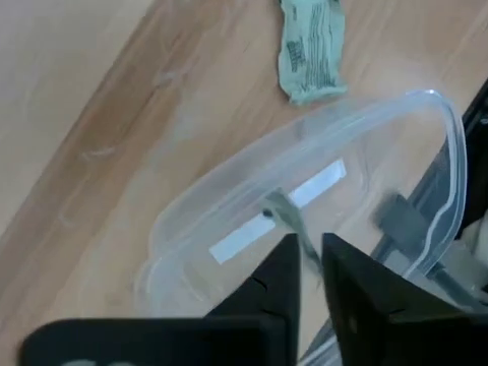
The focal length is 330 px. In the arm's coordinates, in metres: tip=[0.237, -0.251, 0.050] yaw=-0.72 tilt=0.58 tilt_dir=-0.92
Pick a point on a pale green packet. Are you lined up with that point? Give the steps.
Pale green packet: at (284, 216)
Going straight down, the gripper lands at: (242, 190)
Offset right in the picture ≈ 0.021 m
Offset up in the picture ≈ -0.020 m
Picture right, in the arm's axes = (cos(yaw), sin(yaw)) = (cos(-0.72), sin(-0.72)) = (0.752, -0.659)
Picture up, in the arm's axes = (-sin(yaw), cos(yaw)) = (0.659, 0.752)
Move = offset right × picture right + offset up × picture up = 0.021 × (0.752, -0.659) + (-0.020) × (0.659, 0.752) = (0.003, -0.029) m
New position = tip + move = (0.237, -0.251) + (0.003, -0.029) = (0.240, -0.280) m
Distance to move = √(0.003² + (-0.029)²) = 0.029 m
Lined up (within 0.02 m)? 0.029 ≥ 0.02, so no
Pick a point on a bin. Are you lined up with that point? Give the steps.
Bin: at (397, 132)
Going straight down, the gripper lands at: (242, 190)
Offset right in the picture ≈ 0.099 m
Offset up in the picture ≈ 0.010 m
Picture right, in the arm's axes = (cos(yaw), sin(yaw)) = (cos(-0.72), sin(-0.72)) = (0.752, -0.659)
Picture up, in the arm's axes = (-sin(yaw), cos(yaw)) = (0.659, 0.752)
Move = offset right × picture right + offset up × picture up = 0.099 × (0.752, -0.659) + 0.010 × (0.659, 0.752) = (0.081, -0.058) m
New position = tip + move = (0.237, -0.251) + (0.081, -0.058) = (0.318, -0.309) m
Distance to move = √(0.081² + (-0.058)²) = 0.100 m
Lined up (within 0.02 m)? 0.100 ≥ 0.02, so no
